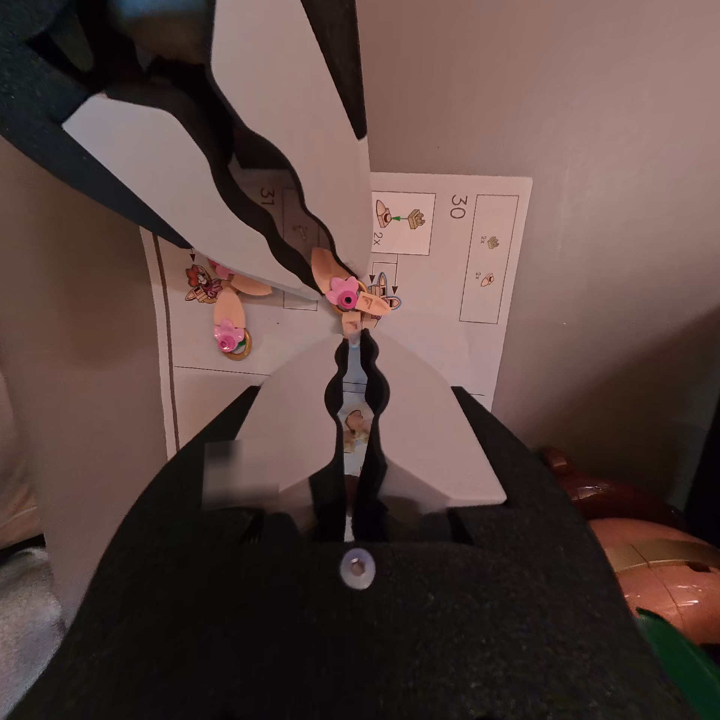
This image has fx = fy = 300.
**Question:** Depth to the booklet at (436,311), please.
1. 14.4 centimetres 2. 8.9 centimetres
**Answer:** 1.

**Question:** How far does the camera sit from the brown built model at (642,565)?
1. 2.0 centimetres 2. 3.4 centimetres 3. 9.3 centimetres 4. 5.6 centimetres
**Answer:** 3.

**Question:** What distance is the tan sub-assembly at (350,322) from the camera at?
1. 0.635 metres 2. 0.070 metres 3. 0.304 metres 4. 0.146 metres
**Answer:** 4.

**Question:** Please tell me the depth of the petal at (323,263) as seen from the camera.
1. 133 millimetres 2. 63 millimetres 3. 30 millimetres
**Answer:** 1.

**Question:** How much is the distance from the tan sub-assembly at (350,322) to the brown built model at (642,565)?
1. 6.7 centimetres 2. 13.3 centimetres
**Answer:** 2.

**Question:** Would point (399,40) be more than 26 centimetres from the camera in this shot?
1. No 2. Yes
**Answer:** 1.

